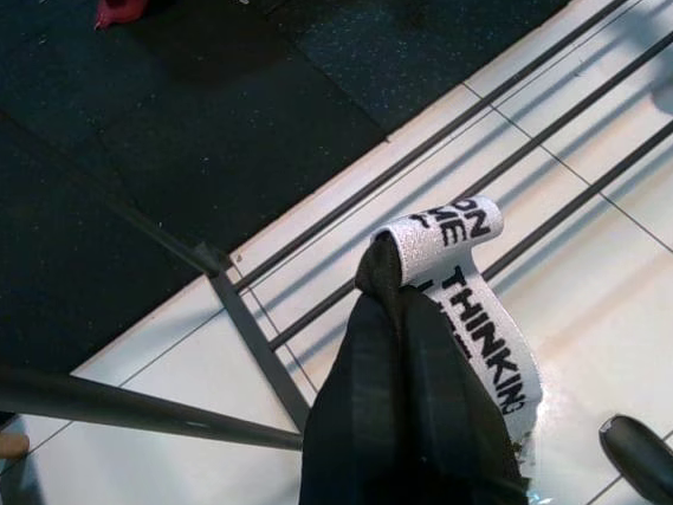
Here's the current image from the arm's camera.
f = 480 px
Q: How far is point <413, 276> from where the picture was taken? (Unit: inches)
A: 4.2 inches
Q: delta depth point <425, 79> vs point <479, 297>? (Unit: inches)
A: 29.8 inches
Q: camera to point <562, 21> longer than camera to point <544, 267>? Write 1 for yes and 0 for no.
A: 1
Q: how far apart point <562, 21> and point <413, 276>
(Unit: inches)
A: 38.1 inches
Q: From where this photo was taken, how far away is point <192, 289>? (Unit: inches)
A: 32.7 inches
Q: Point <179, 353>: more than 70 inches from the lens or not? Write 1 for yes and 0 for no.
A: 0
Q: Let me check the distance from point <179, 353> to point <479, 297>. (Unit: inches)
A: 29.0 inches
